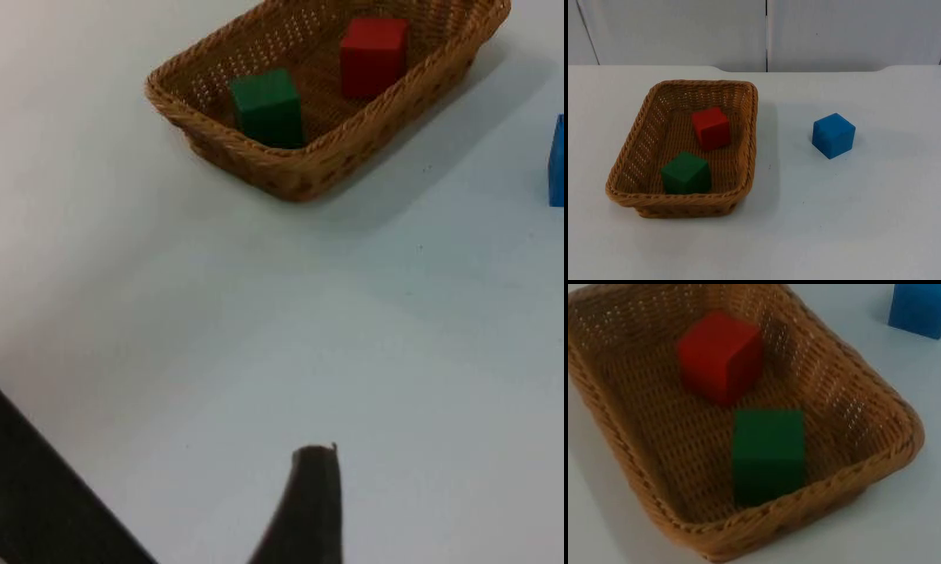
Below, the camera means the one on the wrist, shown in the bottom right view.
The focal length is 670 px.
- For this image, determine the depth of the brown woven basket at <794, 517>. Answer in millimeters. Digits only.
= 441
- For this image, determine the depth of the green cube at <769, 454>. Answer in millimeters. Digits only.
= 445
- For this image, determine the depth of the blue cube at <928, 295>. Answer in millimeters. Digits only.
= 602
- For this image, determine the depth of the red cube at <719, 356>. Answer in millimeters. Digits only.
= 520
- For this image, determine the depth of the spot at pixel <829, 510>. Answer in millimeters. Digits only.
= 476
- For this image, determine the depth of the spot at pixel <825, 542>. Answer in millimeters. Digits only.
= 473
